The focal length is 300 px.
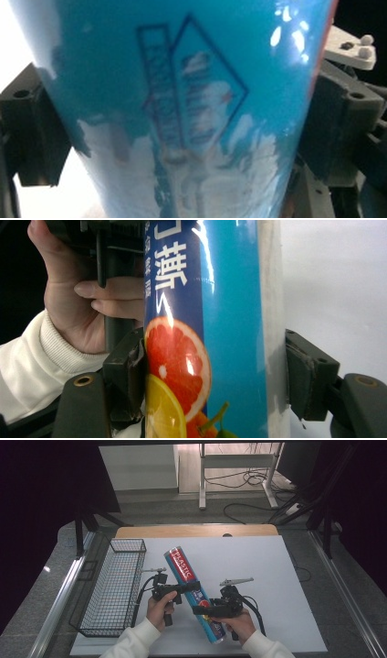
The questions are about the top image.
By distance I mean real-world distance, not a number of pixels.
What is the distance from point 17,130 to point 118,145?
0.029 m

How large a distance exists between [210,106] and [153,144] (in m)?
0.015

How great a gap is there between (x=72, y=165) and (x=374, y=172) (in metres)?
0.215

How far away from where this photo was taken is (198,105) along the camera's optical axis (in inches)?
2.40

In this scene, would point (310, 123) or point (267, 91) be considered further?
point (310, 123)

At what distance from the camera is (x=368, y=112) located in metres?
0.083

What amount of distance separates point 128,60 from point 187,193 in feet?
0.126

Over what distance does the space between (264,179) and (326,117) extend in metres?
0.025

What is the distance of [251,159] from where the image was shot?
0.076m

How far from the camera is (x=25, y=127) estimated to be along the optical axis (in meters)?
0.074

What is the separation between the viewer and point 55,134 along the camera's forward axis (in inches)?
3.19

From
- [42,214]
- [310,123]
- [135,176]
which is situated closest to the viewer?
[135,176]

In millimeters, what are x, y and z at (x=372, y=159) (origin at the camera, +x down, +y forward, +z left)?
(13, 82, -44)

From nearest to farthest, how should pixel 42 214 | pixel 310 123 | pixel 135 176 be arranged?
pixel 135 176, pixel 310 123, pixel 42 214

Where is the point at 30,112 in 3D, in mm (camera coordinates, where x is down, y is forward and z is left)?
(1, 72, 41)

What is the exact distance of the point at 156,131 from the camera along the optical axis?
64 millimetres

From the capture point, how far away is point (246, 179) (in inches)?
3.14

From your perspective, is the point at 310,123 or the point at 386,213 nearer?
the point at 386,213

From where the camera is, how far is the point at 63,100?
0.068 m

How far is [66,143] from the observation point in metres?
0.087

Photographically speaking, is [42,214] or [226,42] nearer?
[226,42]

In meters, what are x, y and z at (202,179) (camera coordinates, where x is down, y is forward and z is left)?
(0.017, 0.074, -0.002)
